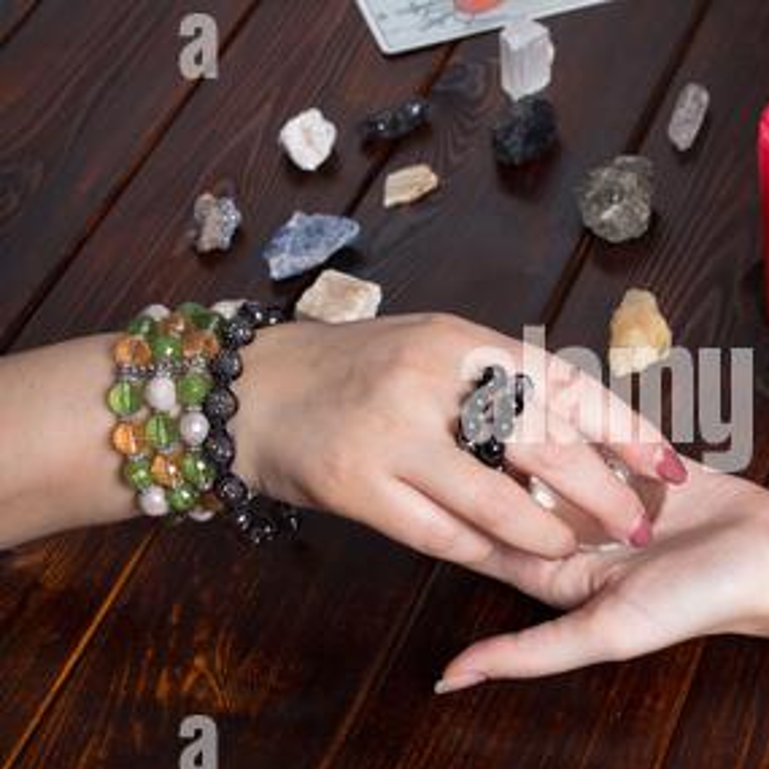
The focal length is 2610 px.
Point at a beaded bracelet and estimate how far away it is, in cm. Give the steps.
Location: (219, 438)
Edges: (236, 311), (249, 540)
Apparent size = √((249 - 236)² + (540 - 311)²) = 229 px
True size ≈ 8.7 cm
Distance from the camera = focal length · true size / apparent size = 2610 · 8.7 / 229 = 99.2 cm
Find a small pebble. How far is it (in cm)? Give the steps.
Location: (338, 300)
Edges: (295, 306), (381, 295)
Apparent size = √((381 - 295)² + (306 - 295)²) = 87 px
True size ≈ 3.6 cm
Distance from the camera = focal length · true size / apparent size = 2610 · 3.6 / 87 = 108.0 cm
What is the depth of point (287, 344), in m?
0.990
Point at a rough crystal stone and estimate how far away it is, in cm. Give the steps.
Location: (308, 244)
Edges: (268, 263), (357, 222)
Apparent size = √((357 - 268)² + (263 - 222)²) = 98 px
True size ≈ 4.2 cm
Distance from the camera = focal length · true size / apparent size = 2610 · 4.2 / 98 = 111.9 cm
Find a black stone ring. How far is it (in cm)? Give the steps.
Location: (492, 414)
Edges: (478, 460), (508, 373)
Apparent size = √((508 - 478)² + (460 - 373)²) = 92 px
True size ≈ 3.3 cm
Distance from the camera = focal length · true size / apparent size = 2610 · 3.3 / 92 = 93.6 cm
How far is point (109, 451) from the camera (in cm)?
99.2
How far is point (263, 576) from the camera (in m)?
1.012
